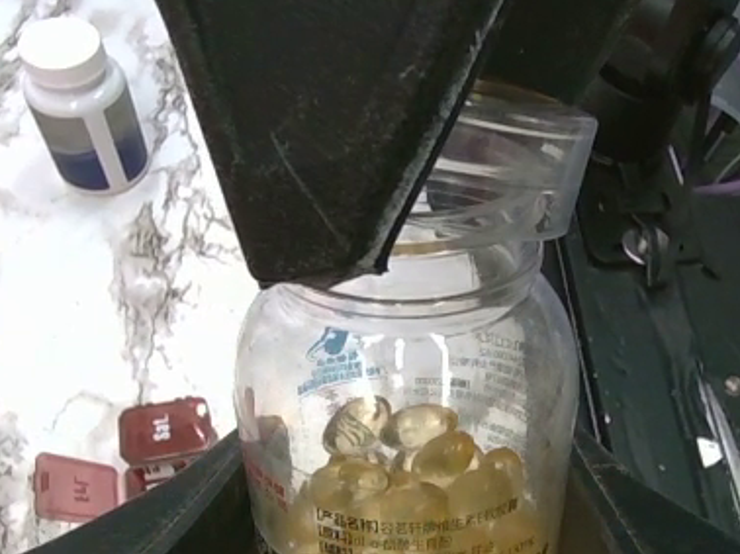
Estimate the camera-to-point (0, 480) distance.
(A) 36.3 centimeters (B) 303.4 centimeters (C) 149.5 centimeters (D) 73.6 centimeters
A
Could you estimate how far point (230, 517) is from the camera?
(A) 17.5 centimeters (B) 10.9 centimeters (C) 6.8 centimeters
B
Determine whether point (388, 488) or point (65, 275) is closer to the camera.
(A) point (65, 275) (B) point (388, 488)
B
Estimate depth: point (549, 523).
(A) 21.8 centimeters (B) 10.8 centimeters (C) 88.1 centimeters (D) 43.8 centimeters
B
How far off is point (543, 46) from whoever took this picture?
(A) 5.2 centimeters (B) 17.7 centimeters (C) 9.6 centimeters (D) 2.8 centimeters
C
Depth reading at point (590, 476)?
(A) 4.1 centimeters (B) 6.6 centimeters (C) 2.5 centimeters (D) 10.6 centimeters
D
